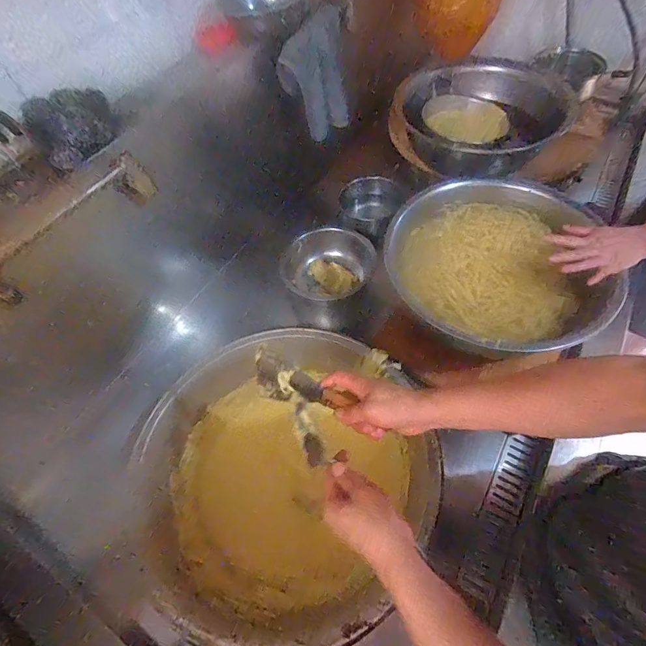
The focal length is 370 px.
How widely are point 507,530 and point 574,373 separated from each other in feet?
1.11

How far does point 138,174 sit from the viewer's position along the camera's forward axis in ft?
1.85

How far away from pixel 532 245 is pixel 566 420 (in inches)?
18.85

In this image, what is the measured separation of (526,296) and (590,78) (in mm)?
781

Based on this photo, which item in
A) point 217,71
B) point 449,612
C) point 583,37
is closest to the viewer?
point 449,612

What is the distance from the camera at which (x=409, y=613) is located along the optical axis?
312 mm

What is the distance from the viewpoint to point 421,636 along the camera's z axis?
0.30 metres

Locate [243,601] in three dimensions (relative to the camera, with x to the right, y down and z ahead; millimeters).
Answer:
(-129, 461, 611)

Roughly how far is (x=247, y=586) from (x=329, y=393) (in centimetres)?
41.9

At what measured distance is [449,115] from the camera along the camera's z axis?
0.99 meters

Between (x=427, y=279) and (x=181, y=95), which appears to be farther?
(x=181, y=95)

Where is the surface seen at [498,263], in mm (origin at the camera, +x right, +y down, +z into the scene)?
(350, -117, 718)

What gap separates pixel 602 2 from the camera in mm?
889

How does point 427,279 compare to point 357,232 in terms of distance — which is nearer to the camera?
point 427,279

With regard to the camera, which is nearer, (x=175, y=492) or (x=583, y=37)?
(x=175, y=492)

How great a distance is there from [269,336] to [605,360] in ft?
1.86

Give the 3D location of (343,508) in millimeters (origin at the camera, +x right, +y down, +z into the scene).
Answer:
(21, 189, 372)

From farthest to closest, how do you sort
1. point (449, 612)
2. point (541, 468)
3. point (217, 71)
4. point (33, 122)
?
point (217, 71), point (541, 468), point (33, 122), point (449, 612)

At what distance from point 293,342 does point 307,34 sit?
59.6 centimetres

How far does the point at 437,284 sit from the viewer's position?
0.69 m

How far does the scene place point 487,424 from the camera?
0.41 meters

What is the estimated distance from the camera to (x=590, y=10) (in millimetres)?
920

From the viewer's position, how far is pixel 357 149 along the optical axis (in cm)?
98.4
